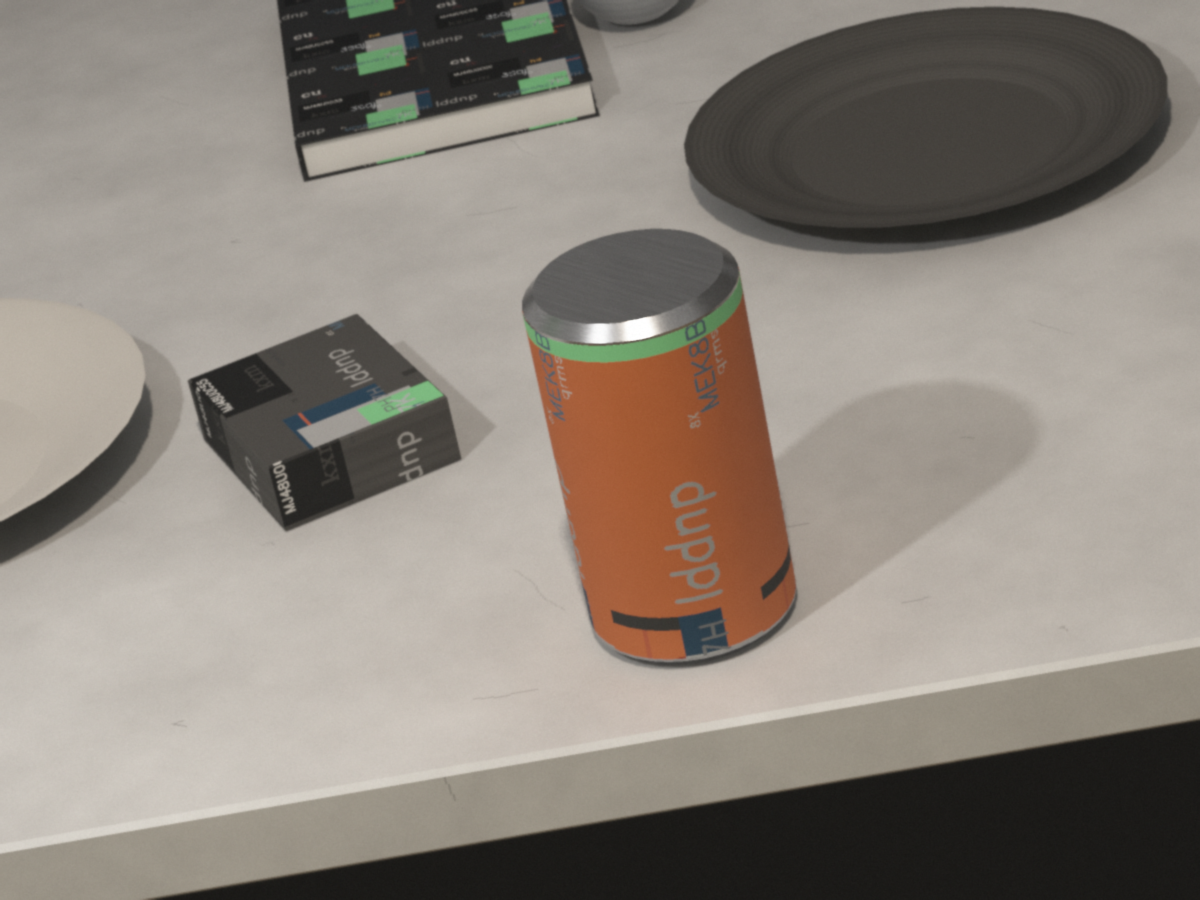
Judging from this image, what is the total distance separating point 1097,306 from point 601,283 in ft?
0.828

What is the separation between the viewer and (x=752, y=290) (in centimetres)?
124.1

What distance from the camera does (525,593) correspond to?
1.092m

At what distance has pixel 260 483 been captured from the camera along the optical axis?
1159 mm

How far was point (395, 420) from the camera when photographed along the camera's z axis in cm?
115.4

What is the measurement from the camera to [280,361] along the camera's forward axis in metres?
1.203

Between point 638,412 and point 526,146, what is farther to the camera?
point 526,146

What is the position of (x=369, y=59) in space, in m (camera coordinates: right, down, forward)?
(-0.099, -0.168, 1.445)

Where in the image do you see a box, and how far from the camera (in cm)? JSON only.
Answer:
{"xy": [324, 421], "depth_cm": 115.9}

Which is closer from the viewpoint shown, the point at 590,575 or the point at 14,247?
the point at 590,575

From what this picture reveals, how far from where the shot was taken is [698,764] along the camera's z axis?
1018 millimetres

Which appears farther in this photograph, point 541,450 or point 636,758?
point 541,450

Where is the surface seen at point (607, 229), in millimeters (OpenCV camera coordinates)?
(3, -86, 1305)

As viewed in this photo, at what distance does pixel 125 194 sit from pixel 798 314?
0.339 meters

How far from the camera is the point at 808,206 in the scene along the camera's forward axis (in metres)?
1.264

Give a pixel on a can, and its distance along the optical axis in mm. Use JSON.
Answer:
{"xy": [661, 444], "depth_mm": 995}

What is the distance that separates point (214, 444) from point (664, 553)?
0.248 meters

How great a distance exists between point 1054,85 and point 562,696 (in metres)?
0.411

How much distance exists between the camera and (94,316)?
4.160 ft
